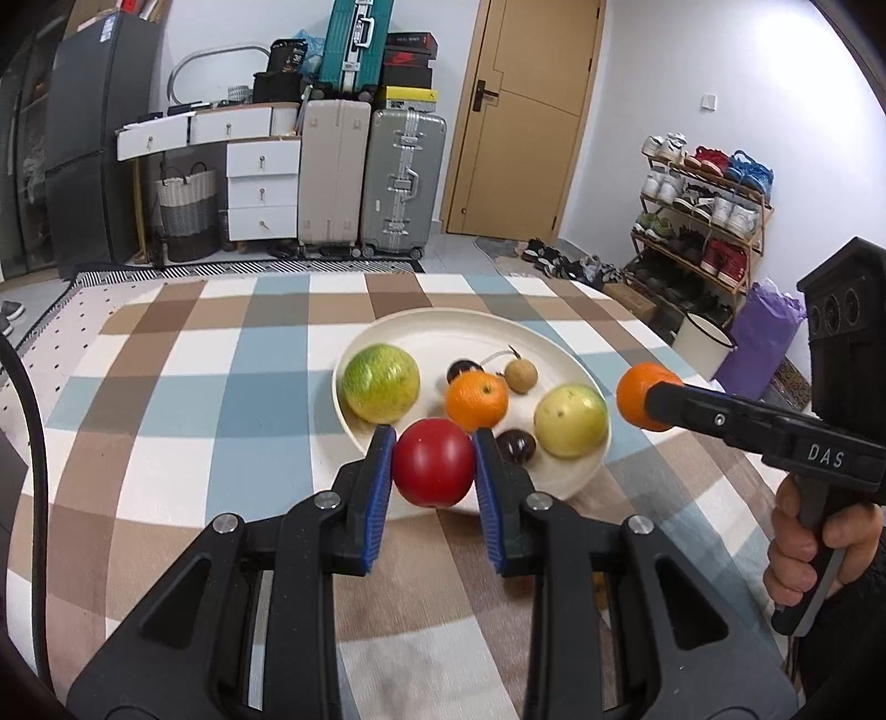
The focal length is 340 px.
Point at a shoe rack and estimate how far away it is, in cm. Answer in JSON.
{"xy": [638, 238], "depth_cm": 145.5}
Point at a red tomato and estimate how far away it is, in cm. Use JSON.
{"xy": [432, 463], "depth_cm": 10.3}
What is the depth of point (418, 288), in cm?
39.9
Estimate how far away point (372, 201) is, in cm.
148.3
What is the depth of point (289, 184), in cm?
133.6
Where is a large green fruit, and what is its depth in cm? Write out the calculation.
Position in the image: (380, 383)
Edges: (353, 411), (409, 355)
Size in the image = sqrt((409 - 353)**2 + (411 - 355)**2) = 79 px
Actual size ~ 4.7 cm
Depth = focal length * actual size / size in the image = 340 * 4.7 / 79 = 20.2 cm
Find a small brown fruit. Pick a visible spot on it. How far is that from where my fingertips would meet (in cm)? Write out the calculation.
Where the fingertips would meet: at (432, 435), depth ~ 13.1 cm
Small brown fruit: at (521, 376), depth ~ 25.6 cm
Ahead = object depth - fingertip depth = 25.6 - 13.1 = 12.5 cm
Right of the fingertips ~ 6.8 cm
Down from the fingertips ~ -1.2 cm
Straight-line distance = sqrt(ahead**2 + right**2 + down**2) = sqrt(12.5**2 + 6.8**2 + (-1.2)**2) = 14.3 cm
